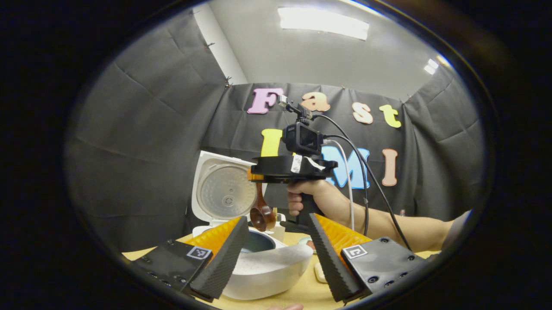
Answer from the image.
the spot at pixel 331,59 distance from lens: 1619 mm
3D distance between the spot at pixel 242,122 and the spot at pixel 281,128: 339 mm
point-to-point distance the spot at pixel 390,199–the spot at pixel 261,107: 1351 mm
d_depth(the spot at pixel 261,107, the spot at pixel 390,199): 416 mm
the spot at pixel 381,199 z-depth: 752 mm
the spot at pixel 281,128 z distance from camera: 1039 mm
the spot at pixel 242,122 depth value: 1092 mm
